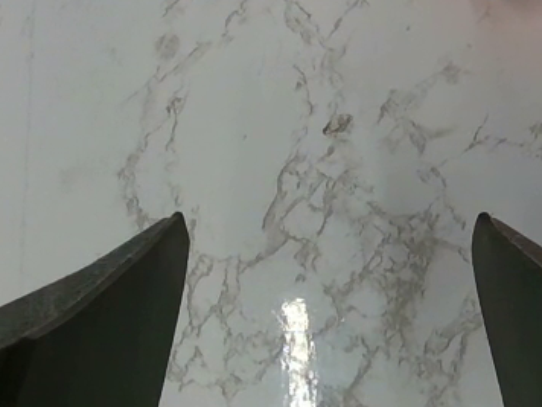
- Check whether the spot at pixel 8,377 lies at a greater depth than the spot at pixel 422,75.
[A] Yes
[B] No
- B
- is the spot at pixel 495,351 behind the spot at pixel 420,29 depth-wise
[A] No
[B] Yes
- A
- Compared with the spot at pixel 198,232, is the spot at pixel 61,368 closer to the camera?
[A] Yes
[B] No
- A
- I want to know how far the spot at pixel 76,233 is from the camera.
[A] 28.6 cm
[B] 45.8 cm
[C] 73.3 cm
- A
